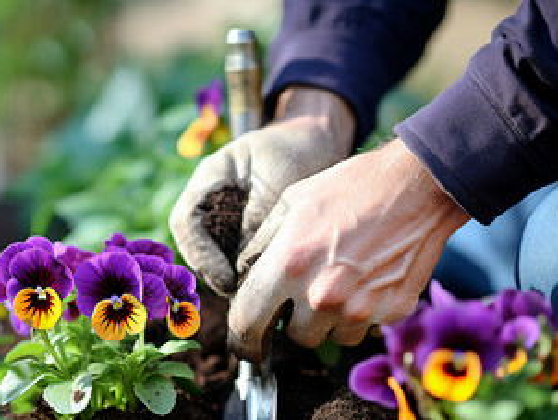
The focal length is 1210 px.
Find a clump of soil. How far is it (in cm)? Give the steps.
Position in the image: (224, 219)
Endpoints: (224, 187), (230, 259)
Apparent size = √((230 − 224)² + (259 − 187)²) = 72 px
True size ≈ 4.5 cm
Depth = focal length × true size ÷ apparent size = 1210 × 4.5 ÷ 72 = 75.6 cm
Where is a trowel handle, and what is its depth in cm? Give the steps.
Position in the image: (242, 82)
Endpoints: (241, 28), (244, 132)
Apparent size = √((244 − 241)² + (132 − 28)²) = 104 px
True size ≈ 6.7 cm
Depth = focal length × true size ÷ apparent size = 1210 × 6.7 ÷ 104 = 78.0 cm
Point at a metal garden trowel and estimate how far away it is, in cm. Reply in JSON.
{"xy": [250, 117], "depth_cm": 80.8}
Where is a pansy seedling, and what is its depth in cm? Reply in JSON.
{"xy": [93, 324], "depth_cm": 67.9}
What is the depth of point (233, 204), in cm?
75.4
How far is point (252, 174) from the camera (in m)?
0.759
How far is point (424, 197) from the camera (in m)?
0.696
